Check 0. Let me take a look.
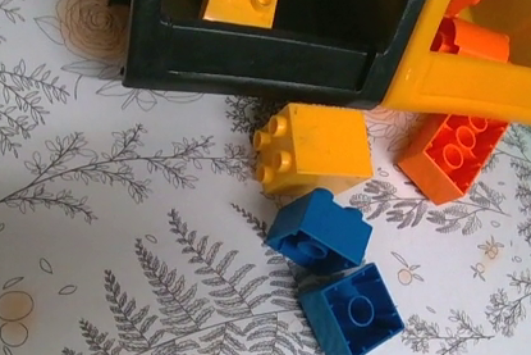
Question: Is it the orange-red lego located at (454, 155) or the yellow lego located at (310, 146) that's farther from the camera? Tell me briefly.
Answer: The orange-red lego lies farther out.

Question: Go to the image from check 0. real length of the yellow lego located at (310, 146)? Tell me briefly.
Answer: I'd say 2.0 inches.

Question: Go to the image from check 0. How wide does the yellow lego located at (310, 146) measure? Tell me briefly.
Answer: Just about 1.4 inches.

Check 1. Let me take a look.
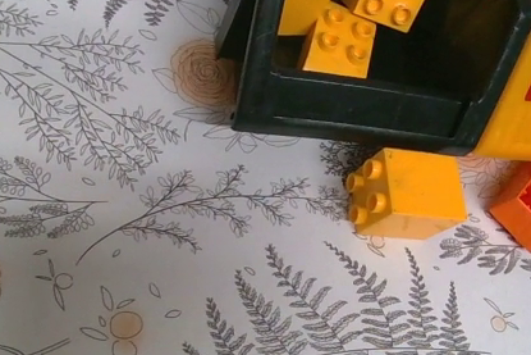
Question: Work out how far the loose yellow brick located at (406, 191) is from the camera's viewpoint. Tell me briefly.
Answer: The camera is 8.5 inches from the loose yellow brick located at (406, 191).

